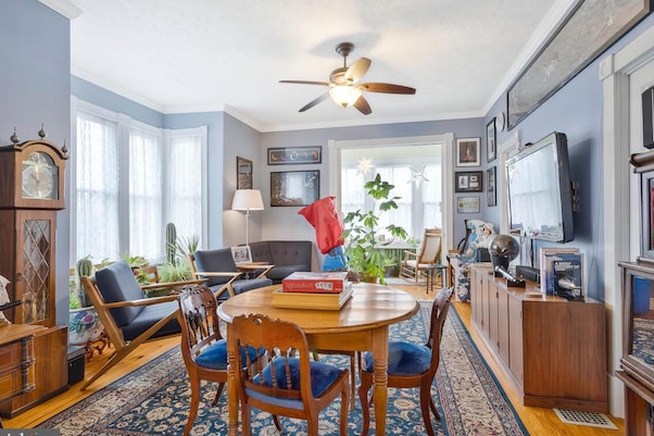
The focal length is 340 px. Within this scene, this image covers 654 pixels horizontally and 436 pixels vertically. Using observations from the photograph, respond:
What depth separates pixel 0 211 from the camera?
7.22 feet

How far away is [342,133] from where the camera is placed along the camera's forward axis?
5741 mm

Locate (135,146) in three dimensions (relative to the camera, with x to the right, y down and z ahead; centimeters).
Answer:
(-248, -93, 447)

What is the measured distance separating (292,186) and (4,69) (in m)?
4.01

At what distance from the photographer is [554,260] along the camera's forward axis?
222 cm

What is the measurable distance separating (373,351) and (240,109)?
4.46 m

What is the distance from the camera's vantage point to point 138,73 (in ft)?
12.4

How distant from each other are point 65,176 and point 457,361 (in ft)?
11.0

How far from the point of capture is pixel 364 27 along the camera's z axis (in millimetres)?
2823

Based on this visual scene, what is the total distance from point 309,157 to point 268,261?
1.89 meters

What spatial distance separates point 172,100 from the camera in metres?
4.70

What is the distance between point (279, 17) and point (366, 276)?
3.06 meters

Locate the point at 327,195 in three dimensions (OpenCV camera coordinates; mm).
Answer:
(11, -383, 5758)

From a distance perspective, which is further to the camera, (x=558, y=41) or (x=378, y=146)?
(x=378, y=146)

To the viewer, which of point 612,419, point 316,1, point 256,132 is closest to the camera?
point 612,419

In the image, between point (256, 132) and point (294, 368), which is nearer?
point (294, 368)

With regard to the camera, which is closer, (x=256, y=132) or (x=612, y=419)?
(x=612, y=419)

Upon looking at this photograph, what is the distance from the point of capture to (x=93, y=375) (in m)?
2.61

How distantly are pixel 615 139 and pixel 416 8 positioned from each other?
5.31 feet

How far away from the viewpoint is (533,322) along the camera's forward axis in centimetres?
211

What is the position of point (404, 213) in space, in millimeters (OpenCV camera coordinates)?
(1723, -95, 7545)

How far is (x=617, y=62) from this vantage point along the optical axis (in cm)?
191

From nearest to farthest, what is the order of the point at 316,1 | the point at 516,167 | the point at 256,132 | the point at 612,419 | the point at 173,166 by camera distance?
the point at 612,419
the point at 316,1
the point at 516,167
the point at 173,166
the point at 256,132
